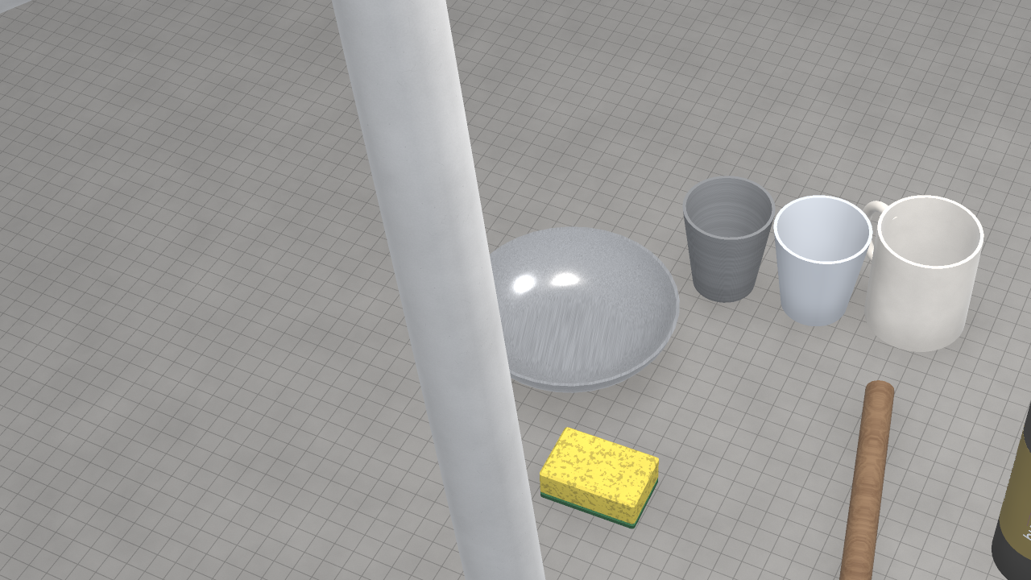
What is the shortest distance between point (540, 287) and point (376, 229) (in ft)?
0.607

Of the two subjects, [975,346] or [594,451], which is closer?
[594,451]

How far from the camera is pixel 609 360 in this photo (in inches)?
61.40

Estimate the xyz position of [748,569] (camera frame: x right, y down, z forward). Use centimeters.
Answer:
(18.9, 22.6, 140.7)

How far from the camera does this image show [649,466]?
1.441 m

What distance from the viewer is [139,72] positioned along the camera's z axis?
187.3 centimetres

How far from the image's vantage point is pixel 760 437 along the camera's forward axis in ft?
4.918

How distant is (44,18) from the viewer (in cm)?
194.5

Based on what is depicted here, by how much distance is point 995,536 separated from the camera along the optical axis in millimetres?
1393

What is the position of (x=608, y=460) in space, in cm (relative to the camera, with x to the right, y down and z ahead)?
(7.7, 14.2, 144.6)

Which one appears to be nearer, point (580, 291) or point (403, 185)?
point (403, 185)

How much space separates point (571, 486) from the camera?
1.432m

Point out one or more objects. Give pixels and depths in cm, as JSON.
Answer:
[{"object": "cup", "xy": [823, 241], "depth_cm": 159.2}, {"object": "bowl", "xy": [581, 308], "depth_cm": 160.5}]

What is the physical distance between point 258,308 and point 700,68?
0.547 m

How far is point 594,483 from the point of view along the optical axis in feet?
4.693

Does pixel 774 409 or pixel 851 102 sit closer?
pixel 774 409

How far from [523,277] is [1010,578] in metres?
0.510

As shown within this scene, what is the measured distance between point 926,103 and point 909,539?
0.549 m
